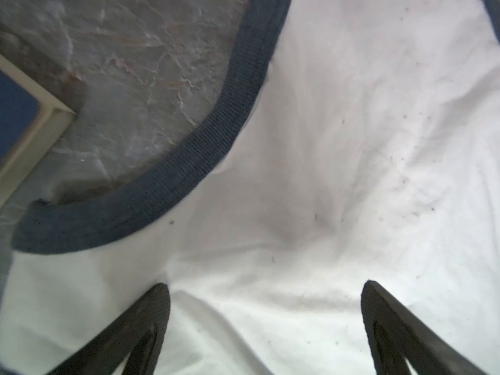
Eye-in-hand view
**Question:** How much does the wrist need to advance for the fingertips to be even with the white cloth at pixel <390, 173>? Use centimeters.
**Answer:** 5.3cm

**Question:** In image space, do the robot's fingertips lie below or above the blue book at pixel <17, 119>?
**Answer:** below

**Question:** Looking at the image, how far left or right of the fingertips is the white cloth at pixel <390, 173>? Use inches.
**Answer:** right: 3.0in

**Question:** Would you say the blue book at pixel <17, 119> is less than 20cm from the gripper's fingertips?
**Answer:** yes

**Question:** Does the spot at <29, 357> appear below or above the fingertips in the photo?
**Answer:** below

